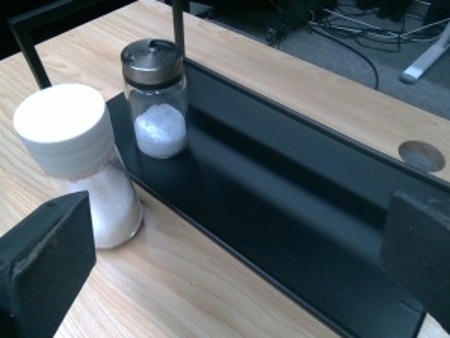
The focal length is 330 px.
Compared with the smaller jar at x=150, y=56, the tall white-lidded jar at x=62, y=116 sits to the left in the photo.
Vertical direction in the photo, the tall white-lidded jar at x=62, y=116 to the smaller jar at x=150, y=56: up.
